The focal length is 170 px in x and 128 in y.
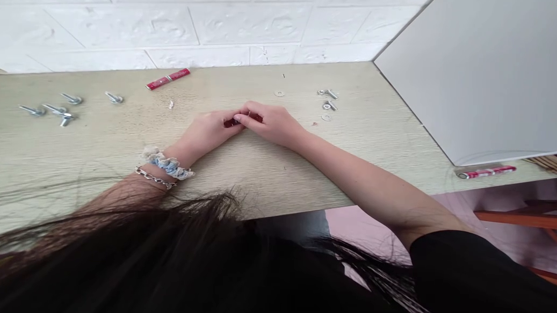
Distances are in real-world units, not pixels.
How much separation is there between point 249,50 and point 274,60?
2.57 inches

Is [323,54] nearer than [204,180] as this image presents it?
No

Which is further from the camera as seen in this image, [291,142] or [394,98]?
[394,98]

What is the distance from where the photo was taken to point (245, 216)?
247 millimetres

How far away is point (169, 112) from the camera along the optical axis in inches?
11.24

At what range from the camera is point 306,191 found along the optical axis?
27.8 cm

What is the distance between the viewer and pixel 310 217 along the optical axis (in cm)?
45.3

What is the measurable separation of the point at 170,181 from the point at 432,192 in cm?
41.0

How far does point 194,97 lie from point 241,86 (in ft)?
0.329

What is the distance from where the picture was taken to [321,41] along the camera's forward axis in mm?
336

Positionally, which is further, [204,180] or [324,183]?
[324,183]

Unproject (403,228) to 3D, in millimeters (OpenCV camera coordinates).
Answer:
(154, 117, 247)

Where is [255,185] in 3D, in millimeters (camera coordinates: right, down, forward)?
(-37, 58, 267)

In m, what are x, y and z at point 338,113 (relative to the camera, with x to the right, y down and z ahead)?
(0.119, -0.116, 0.353)

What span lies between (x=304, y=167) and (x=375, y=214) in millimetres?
121

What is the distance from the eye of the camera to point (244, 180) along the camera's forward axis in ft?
0.879

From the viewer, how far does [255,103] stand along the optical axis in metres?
0.242

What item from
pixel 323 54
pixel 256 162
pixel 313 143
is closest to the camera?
pixel 313 143

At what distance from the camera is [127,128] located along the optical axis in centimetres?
26.2

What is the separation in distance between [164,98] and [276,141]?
0.820 feet

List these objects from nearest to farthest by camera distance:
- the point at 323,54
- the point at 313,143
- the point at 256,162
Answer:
the point at 313,143 → the point at 256,162 → the point at 323,54

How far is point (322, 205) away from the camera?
0.275 meters

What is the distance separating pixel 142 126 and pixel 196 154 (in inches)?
5.65
